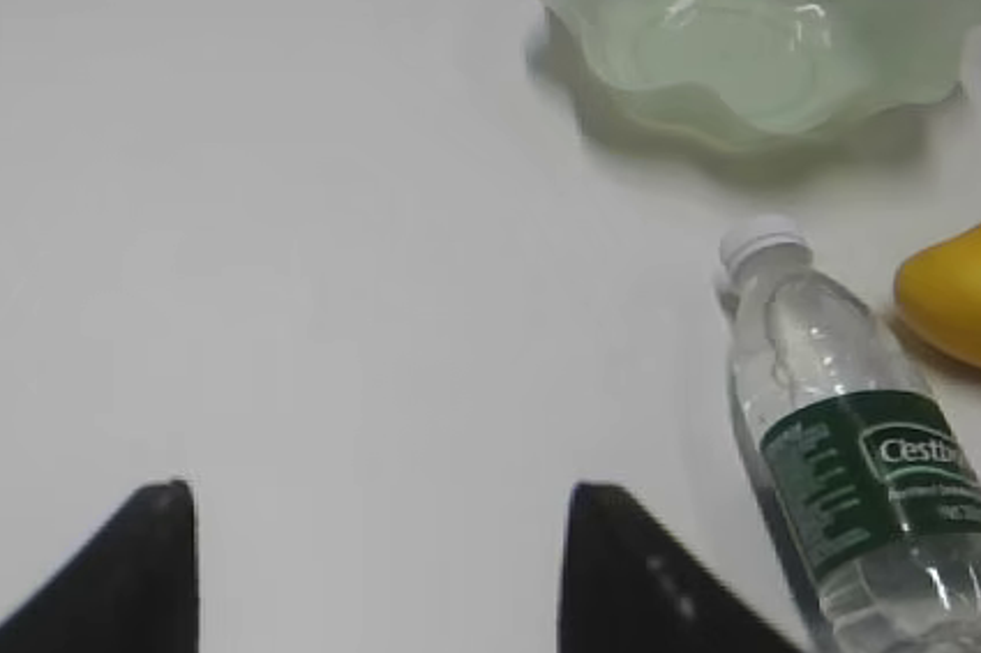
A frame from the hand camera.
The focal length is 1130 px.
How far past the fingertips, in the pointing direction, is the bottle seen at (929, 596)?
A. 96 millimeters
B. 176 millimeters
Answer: B. 176 millimeters
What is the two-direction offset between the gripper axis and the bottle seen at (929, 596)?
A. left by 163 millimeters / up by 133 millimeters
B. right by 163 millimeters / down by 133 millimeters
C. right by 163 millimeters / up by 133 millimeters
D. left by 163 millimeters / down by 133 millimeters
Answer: B. right by 163 millimeters / down by 133 millimeters
